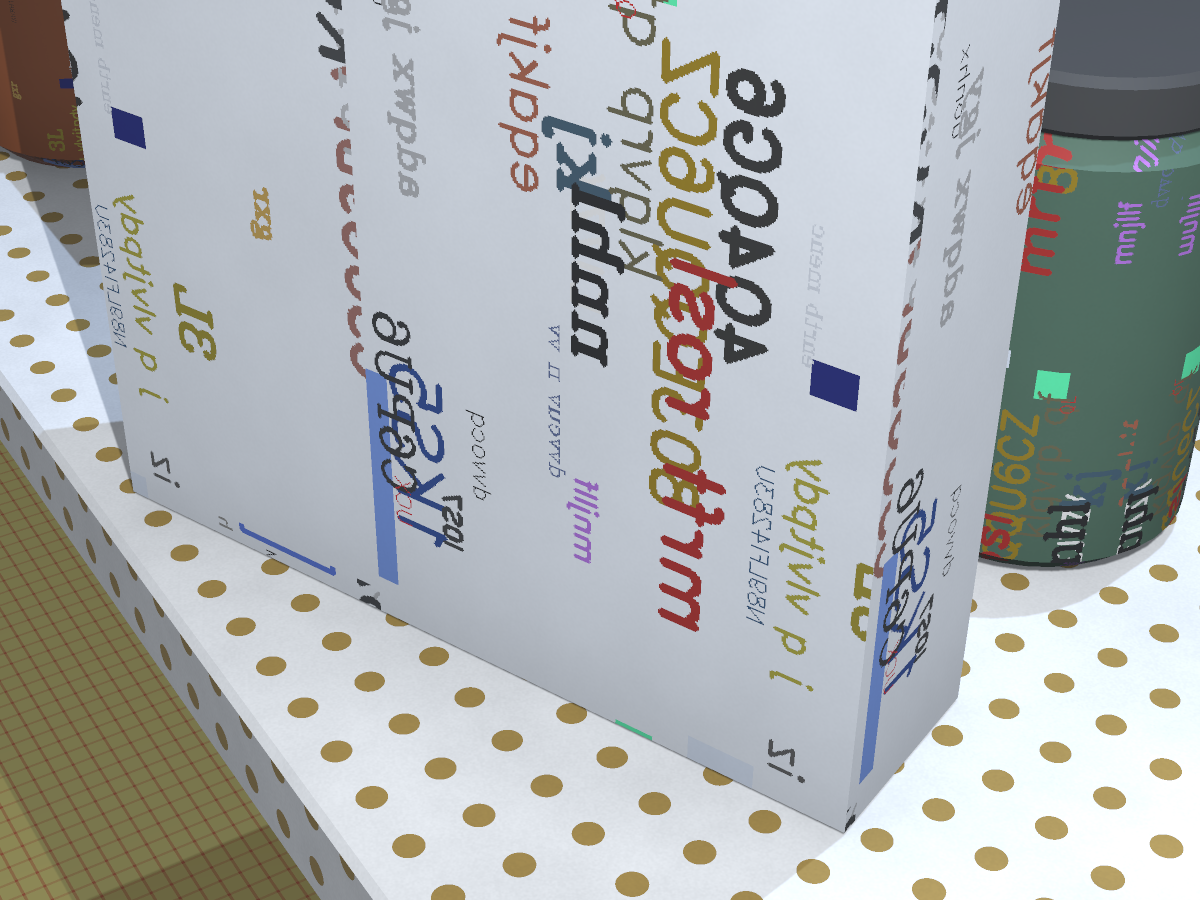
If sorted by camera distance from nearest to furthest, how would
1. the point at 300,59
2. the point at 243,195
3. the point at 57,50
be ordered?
the point at 300,59 → the point at 243,195 → the point at 57,50

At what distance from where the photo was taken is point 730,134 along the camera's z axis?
368mm

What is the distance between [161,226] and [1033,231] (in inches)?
7.93

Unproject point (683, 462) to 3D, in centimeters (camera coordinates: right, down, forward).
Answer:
(1.7, 0.3, 41.4)

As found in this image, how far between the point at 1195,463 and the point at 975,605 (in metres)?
0.09

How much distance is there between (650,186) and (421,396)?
0.09 m

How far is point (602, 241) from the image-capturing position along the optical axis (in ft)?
1.31

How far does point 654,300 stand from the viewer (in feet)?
1.31

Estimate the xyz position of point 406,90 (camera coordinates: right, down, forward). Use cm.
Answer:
(-3.9, -7.2, 41.1)

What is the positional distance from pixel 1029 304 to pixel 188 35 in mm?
198

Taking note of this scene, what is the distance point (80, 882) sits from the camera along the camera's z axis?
1313 mm

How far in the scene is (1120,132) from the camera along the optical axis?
446 mm

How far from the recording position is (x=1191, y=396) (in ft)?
1.63

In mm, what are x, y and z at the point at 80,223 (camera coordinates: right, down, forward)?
(-169, -73, 661)

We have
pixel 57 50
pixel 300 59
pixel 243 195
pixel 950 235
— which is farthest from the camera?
pixel 57 50

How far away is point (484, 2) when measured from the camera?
1.272 feet

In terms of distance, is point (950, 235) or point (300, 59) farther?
point (300, 59)

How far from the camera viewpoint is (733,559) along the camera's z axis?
1.375 ft

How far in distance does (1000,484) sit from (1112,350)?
4.5cm

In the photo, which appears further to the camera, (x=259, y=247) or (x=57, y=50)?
(x=57, y=50)

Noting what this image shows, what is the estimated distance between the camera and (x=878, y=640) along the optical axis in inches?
16.32

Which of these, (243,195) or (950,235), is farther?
(243,195)

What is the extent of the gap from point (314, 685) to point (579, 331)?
119 mm
